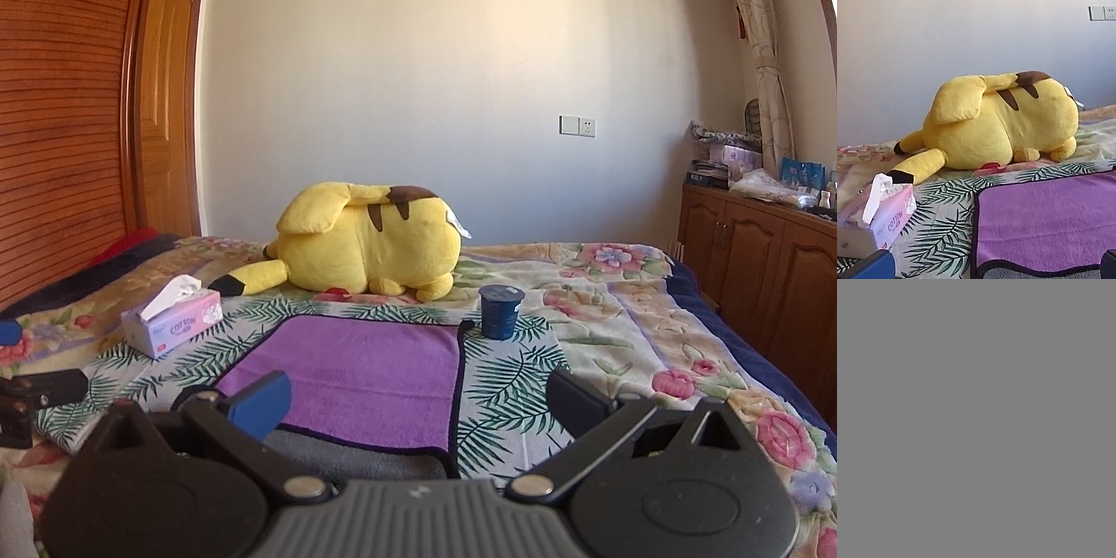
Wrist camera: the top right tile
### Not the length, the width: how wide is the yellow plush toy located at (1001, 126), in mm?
227

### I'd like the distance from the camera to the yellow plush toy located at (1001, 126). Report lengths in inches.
29.7

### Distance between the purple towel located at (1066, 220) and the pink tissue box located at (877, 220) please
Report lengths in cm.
27.8

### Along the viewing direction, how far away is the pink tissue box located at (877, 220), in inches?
17.0

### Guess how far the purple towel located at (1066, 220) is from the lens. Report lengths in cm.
47.4

